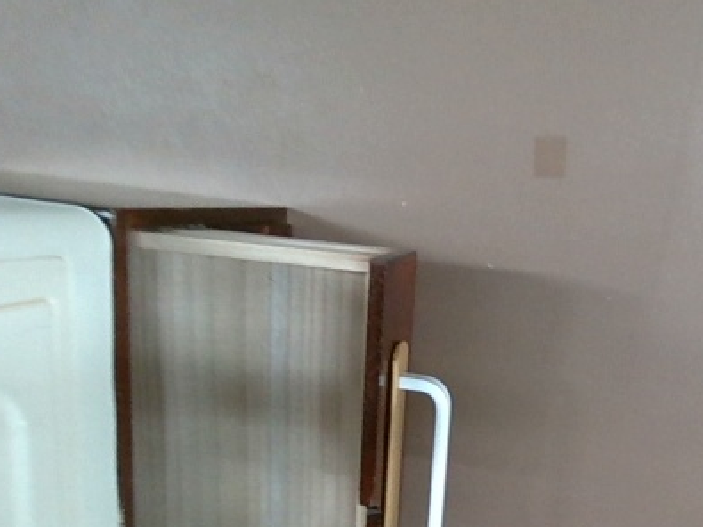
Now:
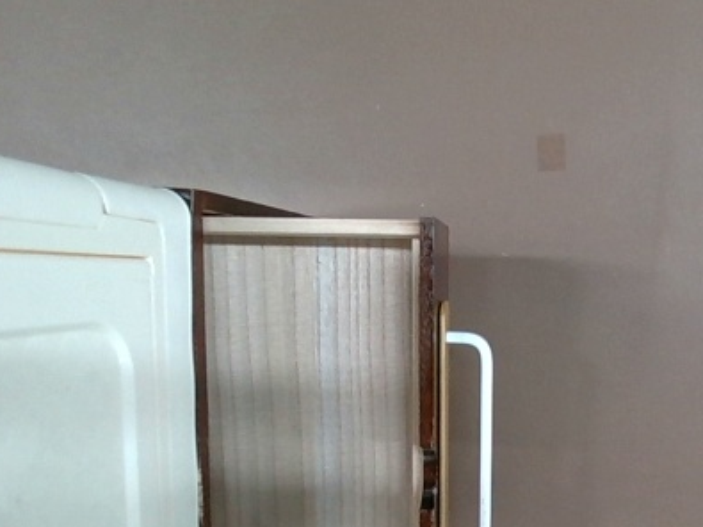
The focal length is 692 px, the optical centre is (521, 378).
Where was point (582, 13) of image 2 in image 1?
out of view
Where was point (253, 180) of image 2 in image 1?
[222, 160]
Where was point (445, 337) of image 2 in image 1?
[398, 383]
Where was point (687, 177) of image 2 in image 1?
[700, 198]
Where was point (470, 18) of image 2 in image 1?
out of view
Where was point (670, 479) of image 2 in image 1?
[647, 518]
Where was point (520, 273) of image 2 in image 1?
[505, 287]
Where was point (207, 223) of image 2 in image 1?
[137, 240]
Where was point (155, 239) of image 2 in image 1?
[59, 276]
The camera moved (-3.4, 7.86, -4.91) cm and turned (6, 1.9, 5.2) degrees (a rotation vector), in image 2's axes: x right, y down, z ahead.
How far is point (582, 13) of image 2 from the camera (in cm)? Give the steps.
Match in image 1: out of view, so can't triangulate
Depth by eye ≈ 56.1 cm
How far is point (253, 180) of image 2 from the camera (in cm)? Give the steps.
Match in image 1: (222, 160)
Lens distortion: small
With the camera's turn undone = (222, 160) rotated by (-6, -1.9, -5.2) degrees = (187, 263)
Shift in y = 263 − 180 = 83 px
Pixels from centre = 263 − 378 = -115 px
Depth = (focal length × move down − pixels from centre × move ahead) / shift = (692 × 7.86 − (-115) × (-4.91)) / 83 = (5439.12 − 564.65) / 83 = 4874.47 / 83 = 58.7 cm
